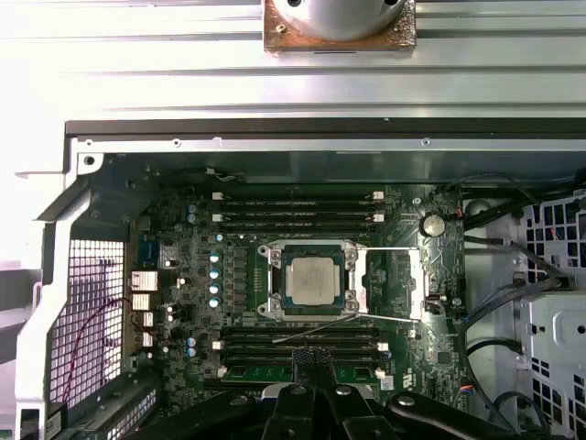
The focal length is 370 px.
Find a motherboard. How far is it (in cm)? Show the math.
Pixel: (243, 266)
Edge pixels: (133, 299), (464, 288)
Size in the image = √((464 − 133)² + (299 − 288)²) = 331 px
Physical size ≈ 30.0 cm
Distance from the camera = focal length × physical size ÷ size in the image = 370 × 30.0 ÷ 331 = 33.5 cm
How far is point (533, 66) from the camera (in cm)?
37.1
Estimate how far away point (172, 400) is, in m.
0.34
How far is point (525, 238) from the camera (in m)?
0.35
